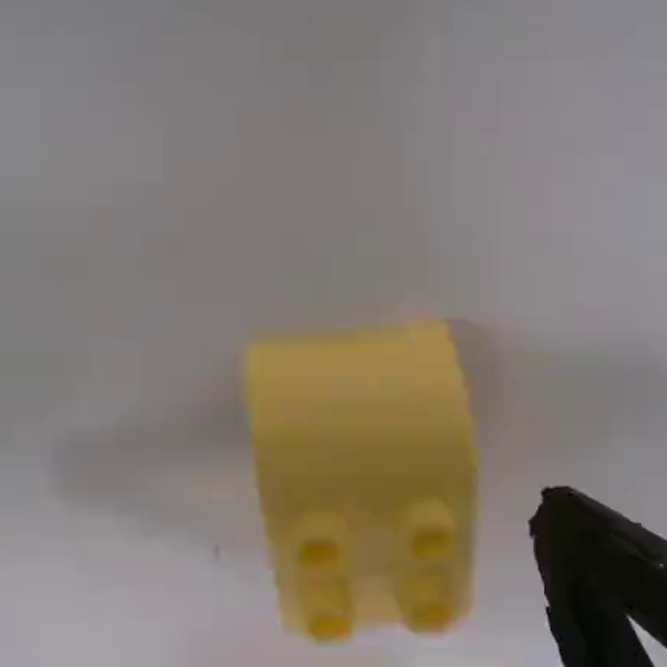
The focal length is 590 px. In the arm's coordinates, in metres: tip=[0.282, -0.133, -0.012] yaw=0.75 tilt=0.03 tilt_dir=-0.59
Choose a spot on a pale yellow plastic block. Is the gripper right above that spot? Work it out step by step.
Pale yellow plastic block: pixel (350, 567)
Where the gripper would land: (249, 436)
Gap right in the image ≈ 0.015 m
Gap up in the image ≈ 0.001 m
Image right, in the arm's axes = (cos(yaw), sin(yaw)) = (cos(0.75), sin(0.75)) = (0.732, 0.682)
Image up, in the arm's axes = (-sin(yaw), cos(yaw)) = (-0.682, 0.732)
Move = gap right × image right + gap up × image up = 0.015 × (0.732, 0.682) + 0.001 × (-0.682, 0.732) = (0.010, 0.011) m
New position = tip + move = (0.282, -0.133) + (0.010, 0.011) = (0.292, -0.122) m
Length of the move = √(0.010² + 0.011²) = 0.015 m
Lined up (within 0.02 m)? 0.015 < 0.02, so yes
